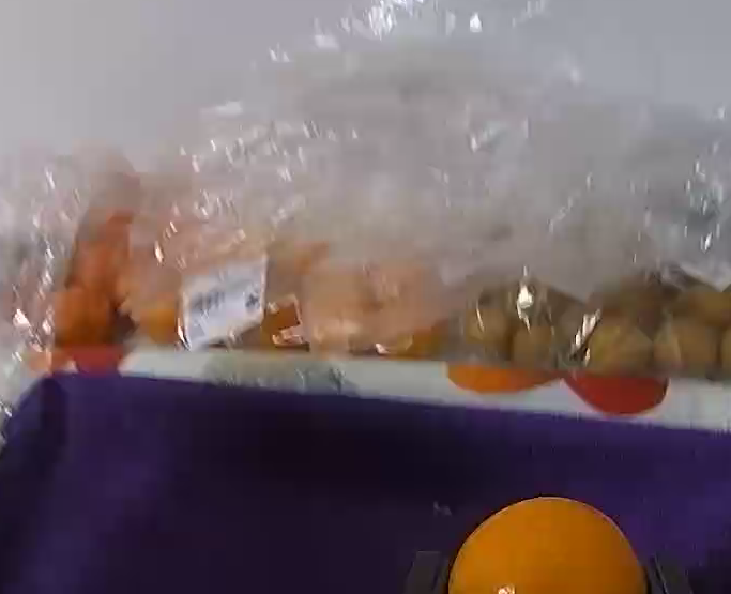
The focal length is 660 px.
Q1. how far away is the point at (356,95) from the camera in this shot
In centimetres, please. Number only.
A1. 30.8

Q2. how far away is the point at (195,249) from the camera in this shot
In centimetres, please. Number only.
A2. 33.1

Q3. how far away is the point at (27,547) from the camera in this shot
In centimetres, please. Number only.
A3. 25.2

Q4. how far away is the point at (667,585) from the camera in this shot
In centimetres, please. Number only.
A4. 8.7

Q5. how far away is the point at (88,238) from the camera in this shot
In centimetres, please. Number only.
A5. 35.6

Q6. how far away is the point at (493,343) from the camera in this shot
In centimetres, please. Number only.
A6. 26.9

